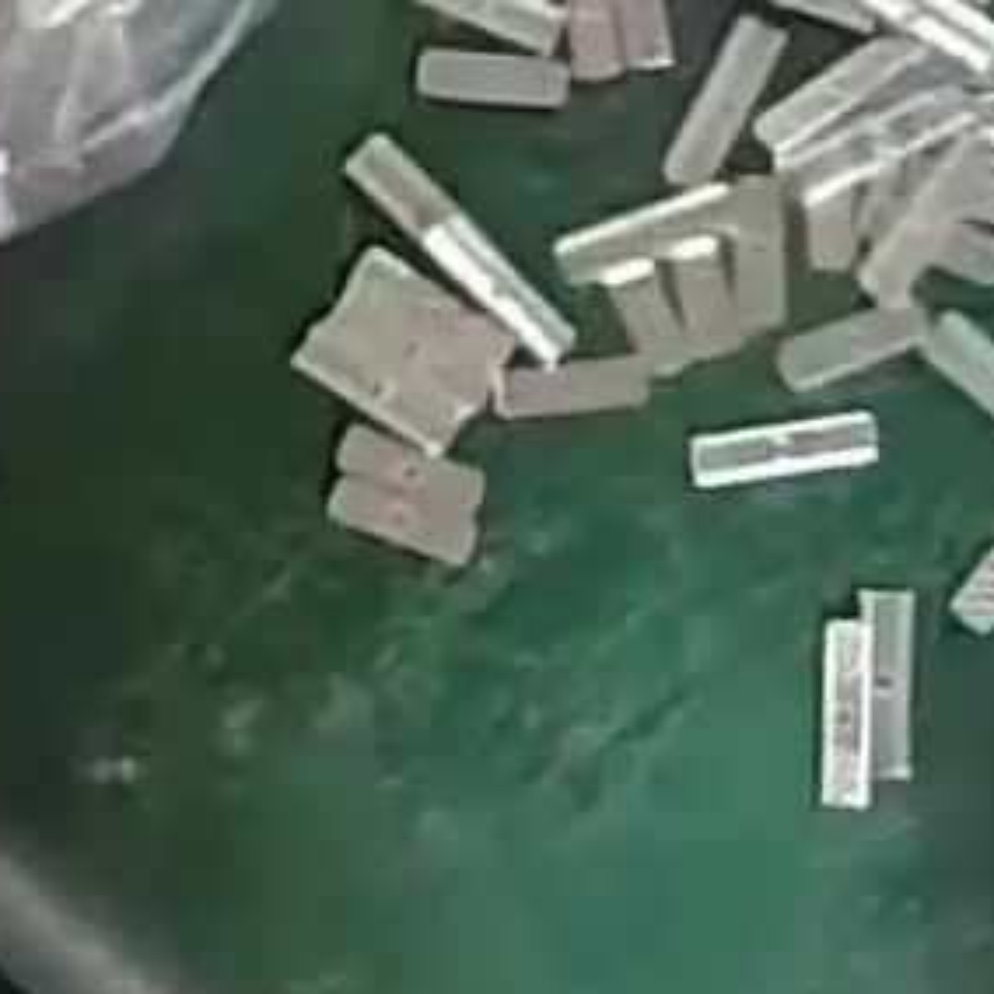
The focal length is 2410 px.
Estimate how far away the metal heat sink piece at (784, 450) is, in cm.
40.1
